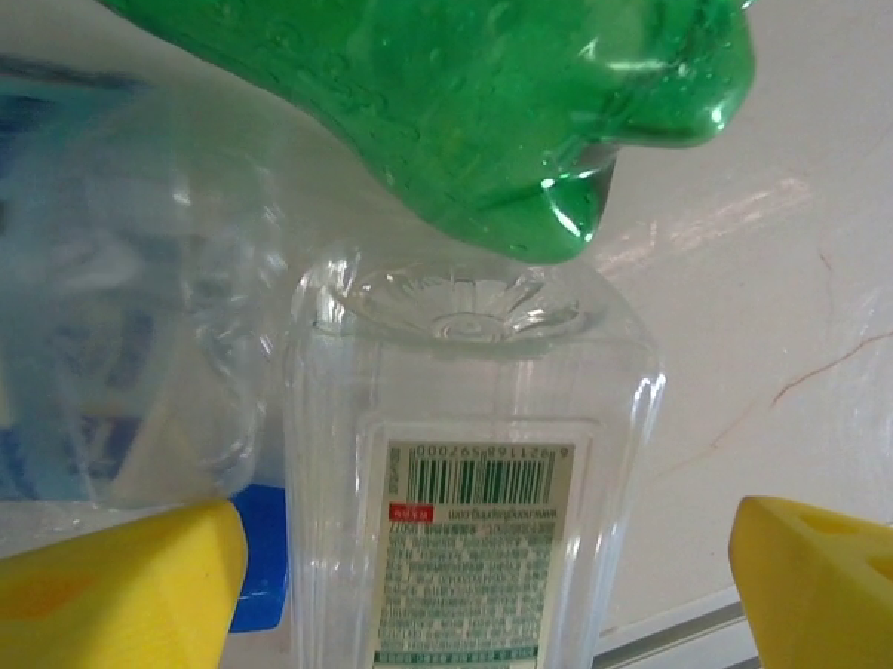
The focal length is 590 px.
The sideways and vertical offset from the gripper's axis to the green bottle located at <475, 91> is 2 mm to the left and 66 mm up.
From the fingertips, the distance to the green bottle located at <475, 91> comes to 66 mm.
